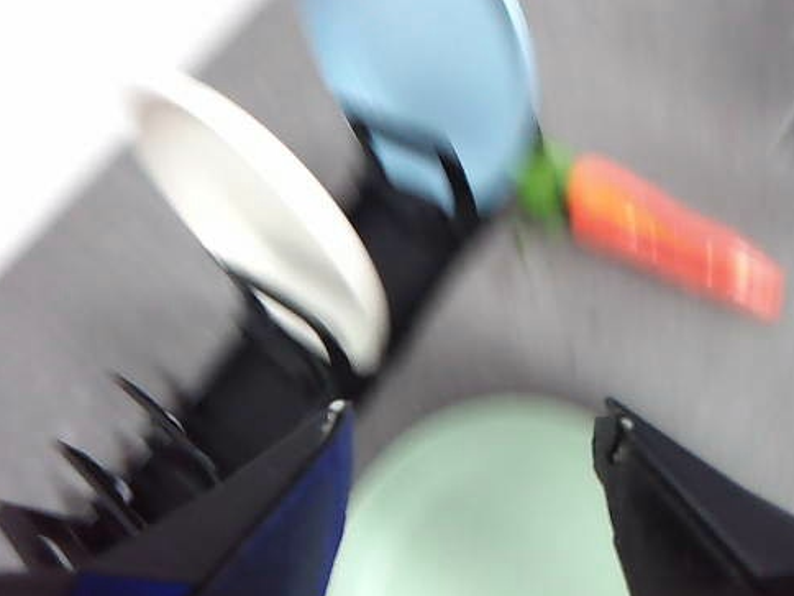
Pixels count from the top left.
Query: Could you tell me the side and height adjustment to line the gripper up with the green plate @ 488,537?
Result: right by 6 millimetres, down by 214 millimetres
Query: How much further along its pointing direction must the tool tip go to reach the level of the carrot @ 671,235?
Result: 340 millimetres
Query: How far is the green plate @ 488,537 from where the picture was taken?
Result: 421 millimetres
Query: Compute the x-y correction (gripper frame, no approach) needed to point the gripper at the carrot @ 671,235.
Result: right by 125 millimetres, down by 71 millimetres
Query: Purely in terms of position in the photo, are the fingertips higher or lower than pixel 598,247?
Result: lower
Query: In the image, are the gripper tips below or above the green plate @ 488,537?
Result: above
